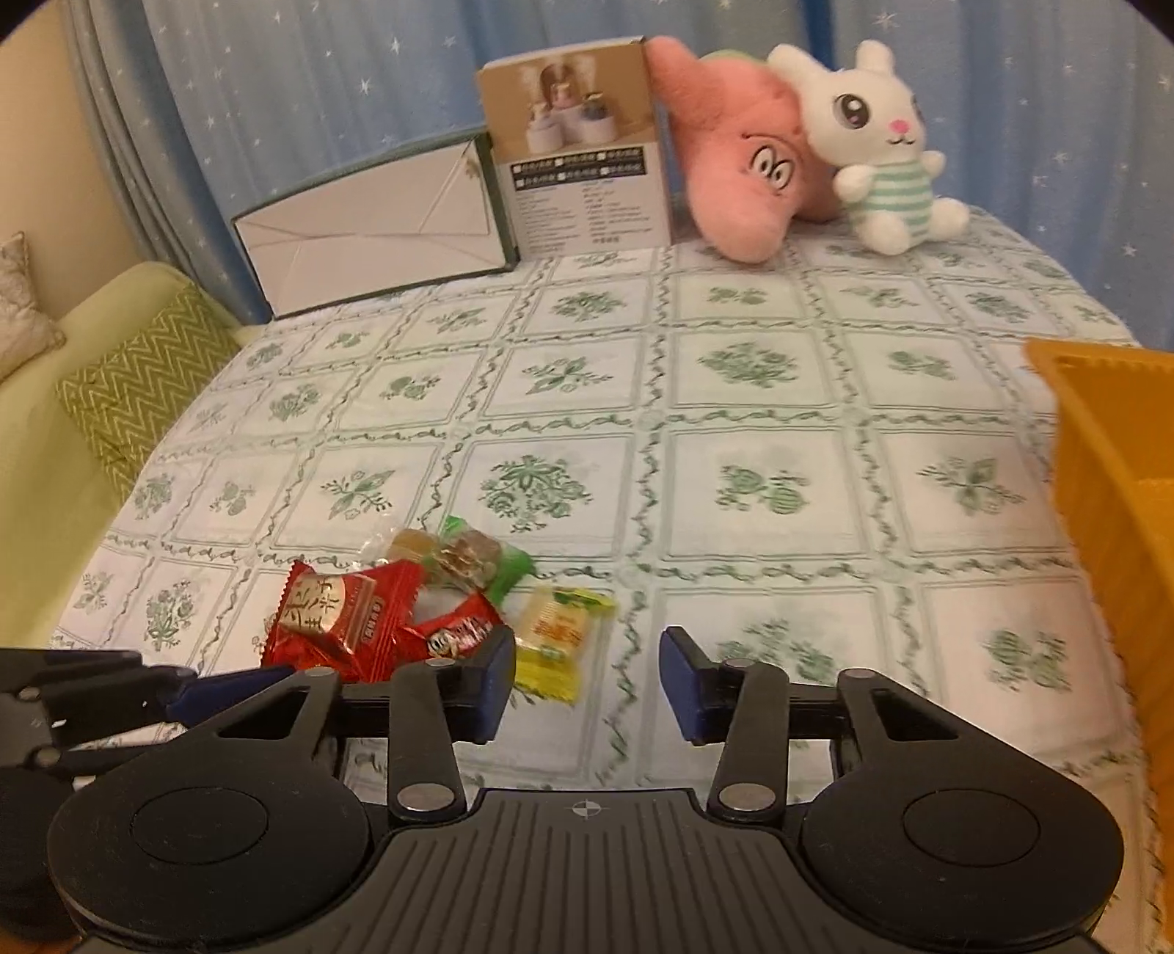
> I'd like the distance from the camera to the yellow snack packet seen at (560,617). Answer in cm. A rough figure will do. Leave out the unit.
19
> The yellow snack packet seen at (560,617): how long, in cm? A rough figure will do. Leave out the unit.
4
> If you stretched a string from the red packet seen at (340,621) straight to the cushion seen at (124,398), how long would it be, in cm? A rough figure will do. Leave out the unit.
107
